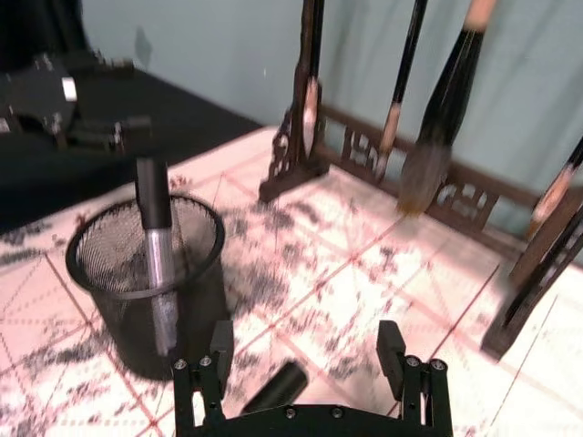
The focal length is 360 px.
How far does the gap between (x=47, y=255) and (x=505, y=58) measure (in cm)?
46.6

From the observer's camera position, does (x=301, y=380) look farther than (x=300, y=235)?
No

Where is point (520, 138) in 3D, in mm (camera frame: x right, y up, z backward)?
(211, 75, -327)

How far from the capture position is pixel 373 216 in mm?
424

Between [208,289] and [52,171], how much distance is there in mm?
350

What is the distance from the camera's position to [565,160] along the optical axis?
312 millimetres

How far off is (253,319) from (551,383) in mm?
243

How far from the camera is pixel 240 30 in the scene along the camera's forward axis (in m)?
0.500

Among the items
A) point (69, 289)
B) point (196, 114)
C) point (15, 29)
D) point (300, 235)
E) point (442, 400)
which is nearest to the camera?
point (442, 400)

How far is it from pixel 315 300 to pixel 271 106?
0.321 m

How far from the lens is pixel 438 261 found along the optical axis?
14.98 inches

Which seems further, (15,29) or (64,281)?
(15,29)

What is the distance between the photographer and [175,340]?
8.98 inches

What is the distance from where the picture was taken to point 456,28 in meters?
0.328

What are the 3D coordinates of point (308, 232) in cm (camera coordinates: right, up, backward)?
(1.8, -1.5, -40.9)

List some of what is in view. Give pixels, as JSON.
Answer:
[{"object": "pen holder", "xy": [147, 273]}]

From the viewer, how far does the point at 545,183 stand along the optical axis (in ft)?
1.064

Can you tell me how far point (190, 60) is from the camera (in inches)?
23.79
